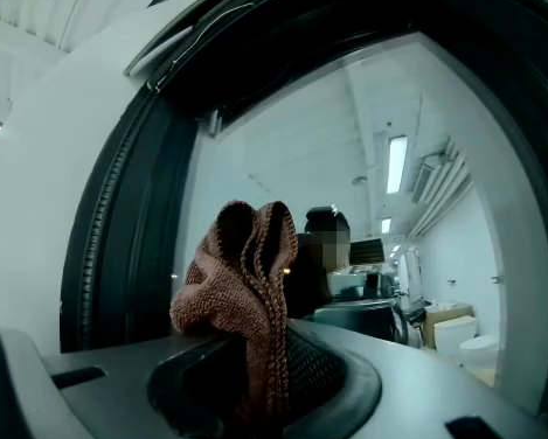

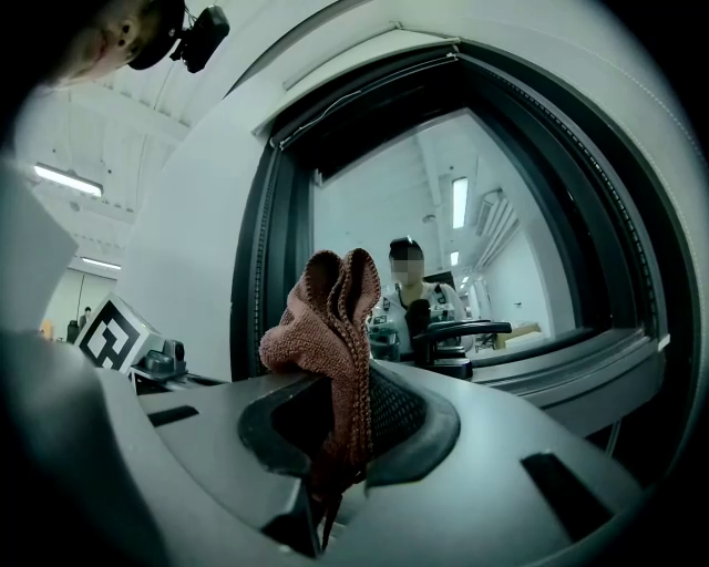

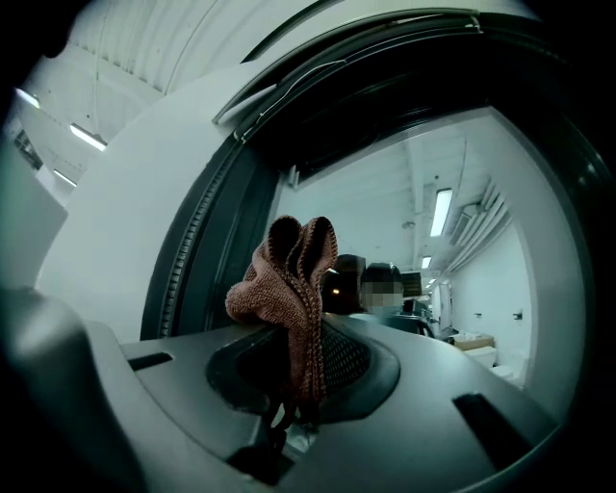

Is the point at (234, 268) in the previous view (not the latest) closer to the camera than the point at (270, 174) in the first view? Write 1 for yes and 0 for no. 1
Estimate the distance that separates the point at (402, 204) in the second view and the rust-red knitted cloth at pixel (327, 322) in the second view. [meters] 2.631 metres.
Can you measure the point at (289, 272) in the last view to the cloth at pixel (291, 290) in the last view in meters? 0.012 metres.
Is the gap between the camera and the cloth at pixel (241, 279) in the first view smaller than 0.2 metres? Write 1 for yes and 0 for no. 1
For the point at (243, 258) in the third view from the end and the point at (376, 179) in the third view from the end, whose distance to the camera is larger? The point at (376, 179) in the third view from the end.
